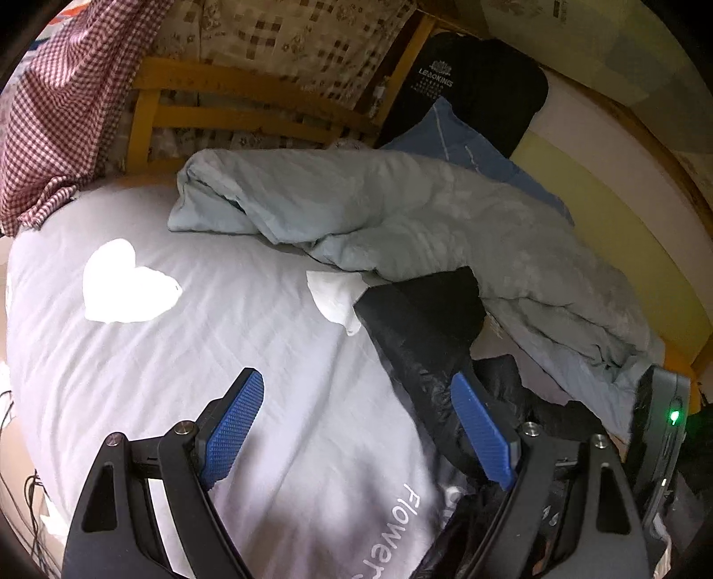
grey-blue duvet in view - yes
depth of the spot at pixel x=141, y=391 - 14.9 centimeters
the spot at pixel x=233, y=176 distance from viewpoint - 34.7 centimeters
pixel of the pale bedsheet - x=223, y=312
